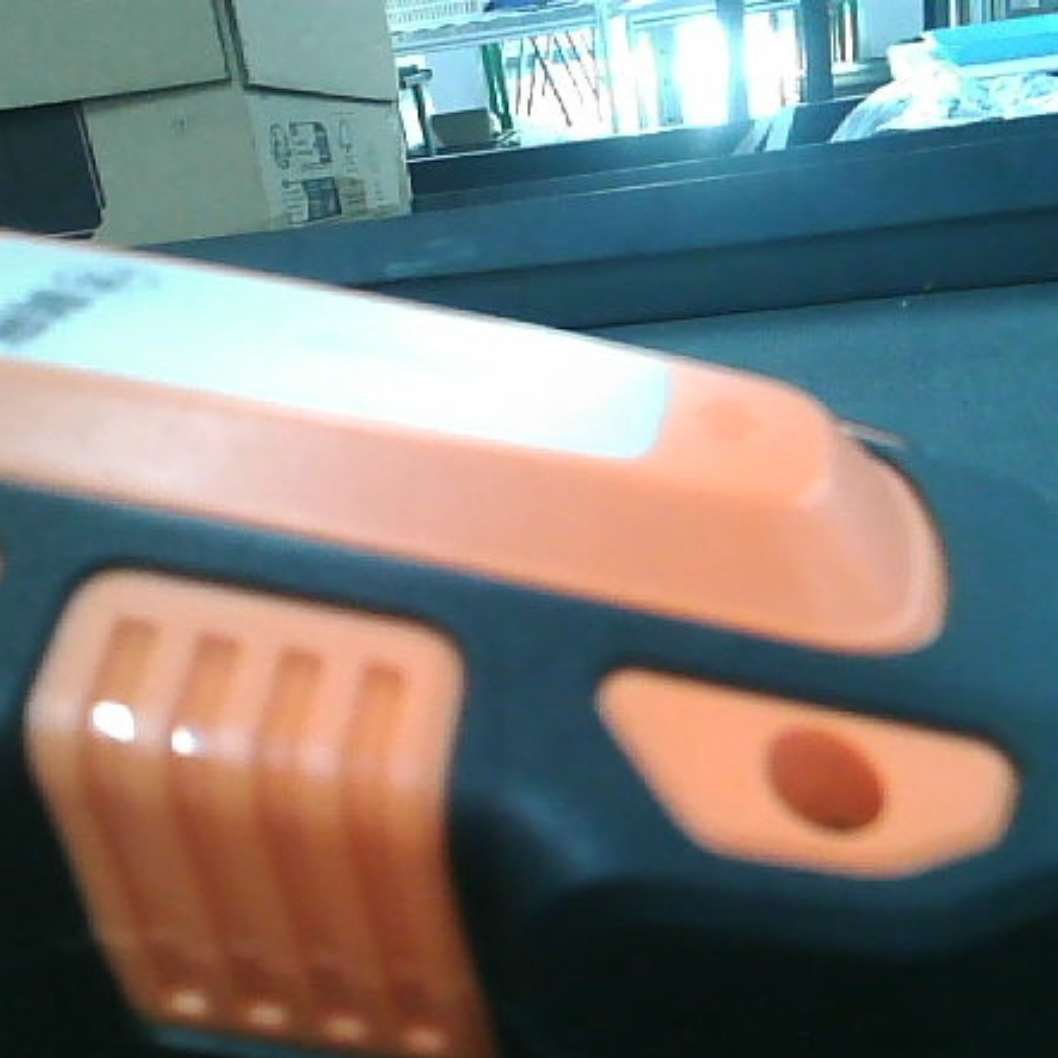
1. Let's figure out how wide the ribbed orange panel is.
2.1 centimetres
